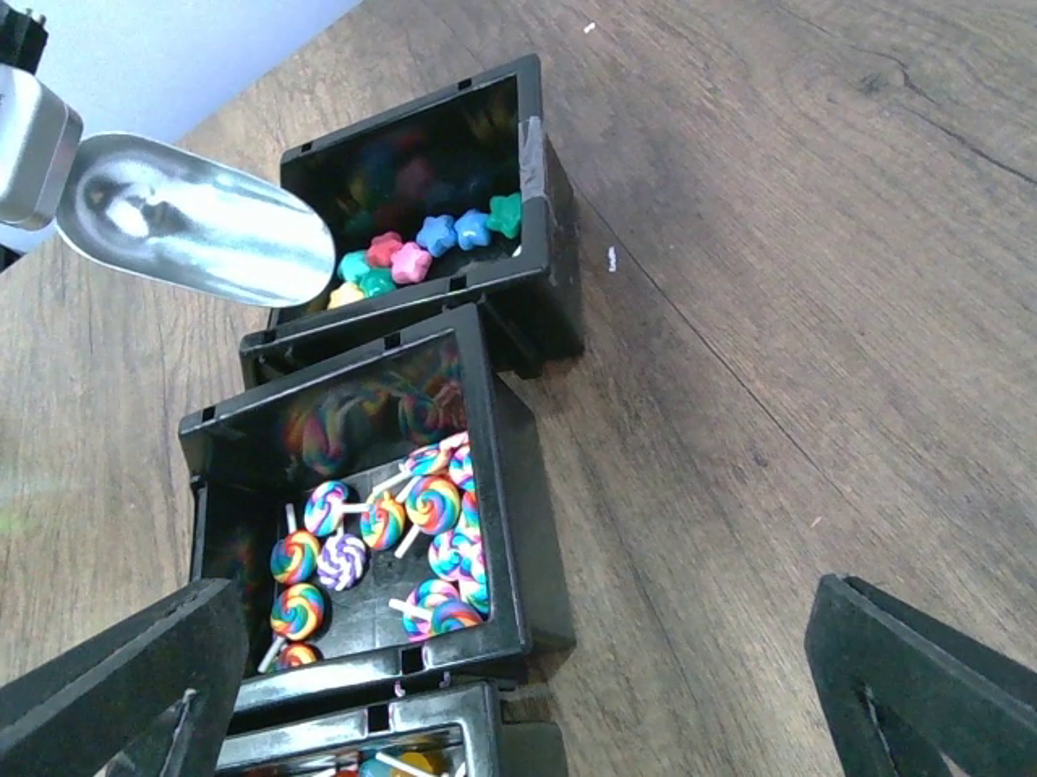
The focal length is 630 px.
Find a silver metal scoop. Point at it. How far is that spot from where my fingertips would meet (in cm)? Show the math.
Where the fingertips would meet: pixel (525, 616), depth: about 9.5 cm
Silver metal scoop: pixel (156, 211), depth: about 28.2 cm
Forward = object depth - fingertip depth = 28.2 - 9.5 = 18.7 cm
Right of the fingertips: about -16.3 cm
Down from the fingertips: about -11.4 cm
Total distance = sqrt(forward^2 + right^2 + down^2) = sqrt(18.7^2 + (-16.3)^2 + (-11.4)^2) = 27.3 cm
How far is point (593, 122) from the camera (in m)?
0.358
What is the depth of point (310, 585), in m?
0.290
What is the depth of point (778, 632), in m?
0.215
